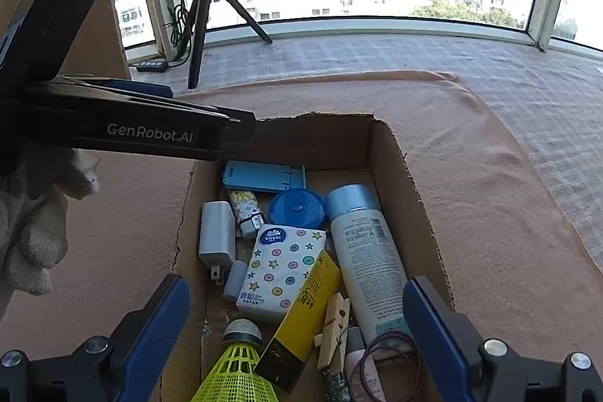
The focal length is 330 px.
For the cardboard box near (353, 148) versus the charger in the camera frame, the vertical direction is up.
To get the cardboard box near (353, 148) to the position of the round blue lid near (300, 208), move it in camera terms 5.3 centimetres left, 5.7 centimetres down and 3.9 centimetres back.
In this picture, the charger is positioned, with respect to the cardboard box near (353, 148), to the left.
